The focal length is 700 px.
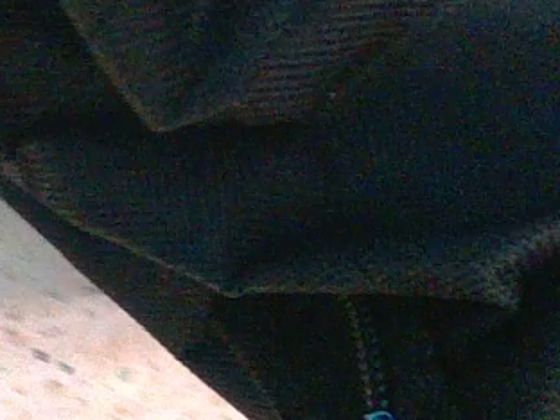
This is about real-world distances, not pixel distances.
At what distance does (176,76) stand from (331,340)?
0.047 m

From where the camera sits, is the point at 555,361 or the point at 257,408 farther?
the point at 257,408

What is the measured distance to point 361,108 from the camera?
119 millimetres

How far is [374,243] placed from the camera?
0.109 metres

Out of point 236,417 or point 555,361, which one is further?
point 236,417

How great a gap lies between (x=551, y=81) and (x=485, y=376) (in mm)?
53

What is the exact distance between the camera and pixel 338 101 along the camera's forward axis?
0.118m

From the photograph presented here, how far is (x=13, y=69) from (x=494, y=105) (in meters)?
0.080

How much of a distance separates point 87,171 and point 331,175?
39mm

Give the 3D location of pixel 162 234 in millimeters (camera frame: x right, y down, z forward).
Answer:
(-18, 4, 106)

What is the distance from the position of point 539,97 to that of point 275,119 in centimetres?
4.7

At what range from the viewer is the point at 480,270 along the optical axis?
0.099 meters

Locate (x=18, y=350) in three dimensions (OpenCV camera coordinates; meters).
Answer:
(-0.050, 0.027, 0.127)

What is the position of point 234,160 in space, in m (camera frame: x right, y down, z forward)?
(-0.007, -0.008, 0.111)

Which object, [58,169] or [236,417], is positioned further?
[236,417]

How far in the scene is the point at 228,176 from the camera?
110mm

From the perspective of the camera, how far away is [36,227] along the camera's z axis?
117mm

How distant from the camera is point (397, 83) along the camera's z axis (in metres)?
0.121

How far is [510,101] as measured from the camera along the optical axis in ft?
0.410

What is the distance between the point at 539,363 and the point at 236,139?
0.054 meters

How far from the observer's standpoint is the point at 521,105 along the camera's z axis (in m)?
0.125
